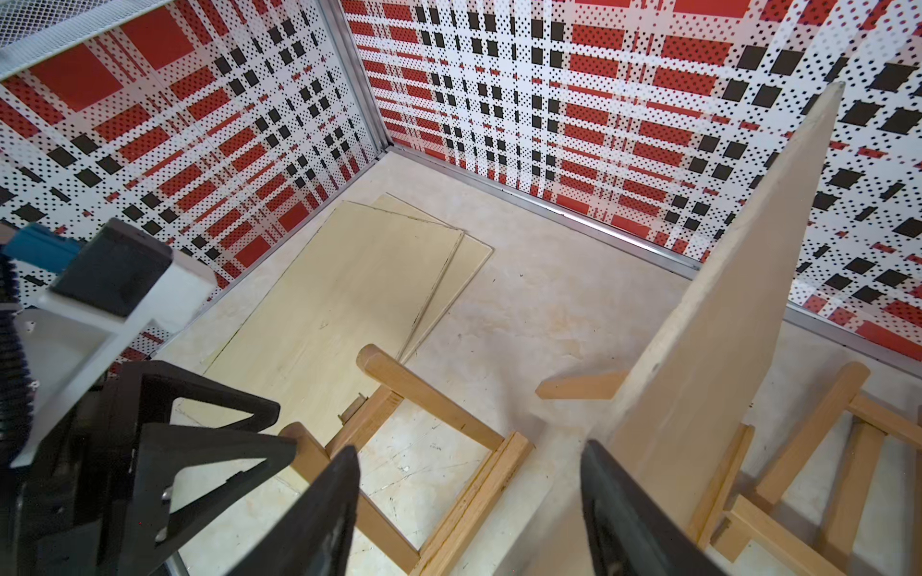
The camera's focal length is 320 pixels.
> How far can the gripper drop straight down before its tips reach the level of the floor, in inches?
14.1 inches.
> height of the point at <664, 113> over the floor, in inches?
7.5 inches.
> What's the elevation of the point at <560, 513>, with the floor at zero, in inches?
12.8 inches.
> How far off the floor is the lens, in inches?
18.3 inches.
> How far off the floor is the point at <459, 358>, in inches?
0.0 inches.
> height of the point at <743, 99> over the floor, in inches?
8.8 inches.
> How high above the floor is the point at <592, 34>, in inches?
10.5 inches.
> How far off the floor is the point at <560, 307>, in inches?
0.0 inches.
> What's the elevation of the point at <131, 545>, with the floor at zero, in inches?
12.0 inches.
